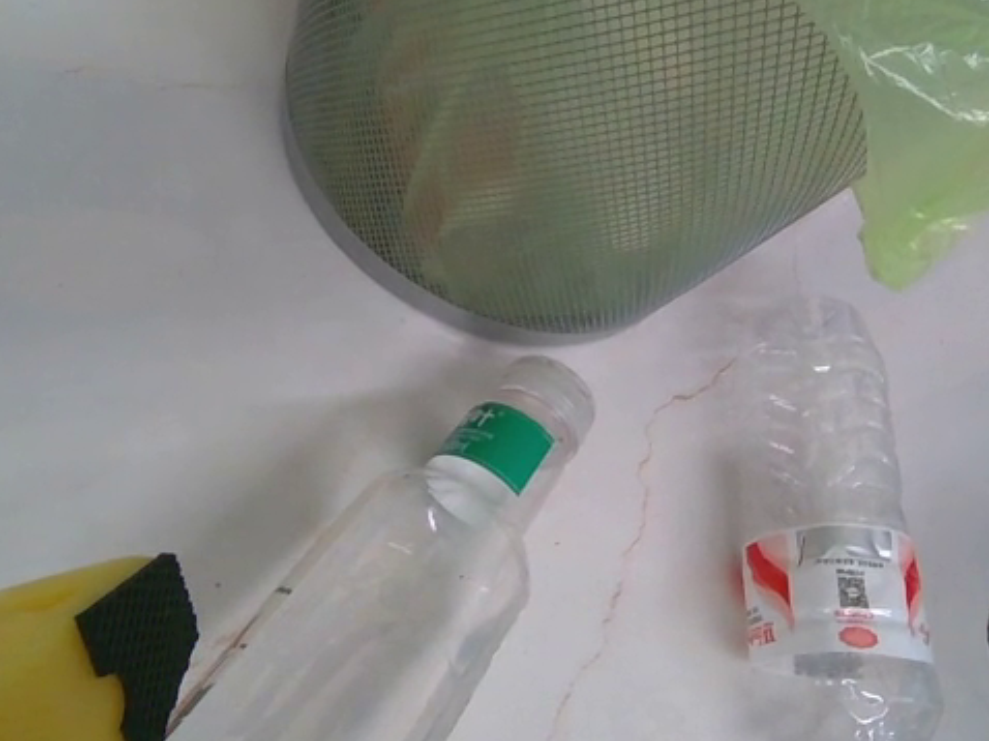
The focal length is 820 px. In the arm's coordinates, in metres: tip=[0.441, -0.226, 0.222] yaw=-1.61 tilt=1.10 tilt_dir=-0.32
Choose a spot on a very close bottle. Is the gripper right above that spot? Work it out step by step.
Very close bottle: at (845, 686)
Spot straight below the gripper: (266, 731)
Offset right in the picture ≈ 0.185 m
Offset up in the picture ≈ 0.016 m
Picture right, in the arm's axes = (cos(yaw), sin(yaw)) = (cos(-1.61), sin(-1.61)) = (-0.039, -0.999)
Picture up, in the arm's axes = (-sin(yaw), cos(yaw)) = (0.999, -0.039)
Move = offset right · picture right + offset up · picture up = 0.185 · (-0.039, -0.999) + 0.016 · (0.999, -0.039) = (0.009, -0.185) m
Target = tip + move = (0.441, -0.226) + (0.009, -0.185) = (0.450, -0.411) m
Distance to move = √(0.009² + (-0.185)²) = 0.185 m
Lined up (within 0.02 m)? 0.185 ≥ 0.02, so no
